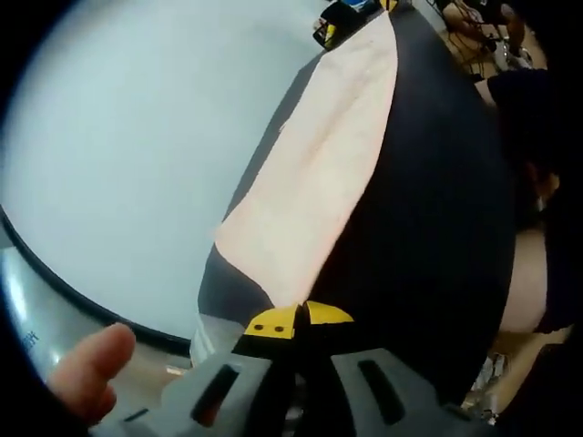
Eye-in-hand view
Q: Is it the dark table at pixel [428, 228] or the surface at [192, 280] that's farther from the camera?
A: the surface at [192, 280]
Q: How far are the surface at [192, 280] and the dark table at pixel [428, 228] from each other?
A: approximately 68.0 centimeters
Q: Given the surface at [165, 169] and the surface at [236, 306], return the one farther from the camera.
A: the surface at [165, 169]
Q: How far does the camera sit from the surface at [189, 119]?
A: approximately 55.7 centimeters
Q: which is deeper the surface at [171, 330] or the surface at [310, 67]
A: the surface at [310, 67]
Q: Measure how far the surface at [171, 330] and the surface at [310, 67] are from each other.
A: approximately 114.9 centimeters
Q: Find the distance between the surface at [369, 282] and the camera.
A: approximately 11.4 centimeters
